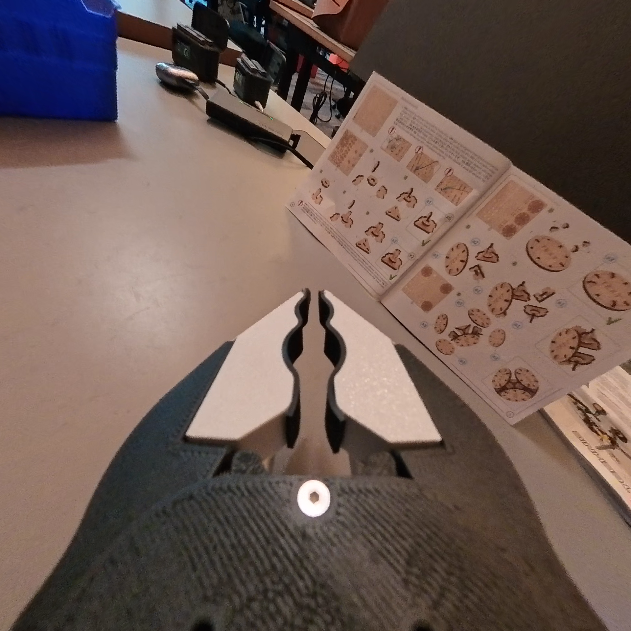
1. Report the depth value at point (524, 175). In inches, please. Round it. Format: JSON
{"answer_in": 9}
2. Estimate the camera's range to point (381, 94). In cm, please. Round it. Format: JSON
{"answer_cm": 28}
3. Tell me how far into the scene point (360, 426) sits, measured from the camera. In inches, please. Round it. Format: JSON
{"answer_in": 3}
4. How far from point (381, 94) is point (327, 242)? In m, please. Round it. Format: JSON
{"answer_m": 0.16}
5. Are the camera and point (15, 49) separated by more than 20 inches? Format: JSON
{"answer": false}
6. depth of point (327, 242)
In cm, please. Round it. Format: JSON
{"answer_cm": 33}
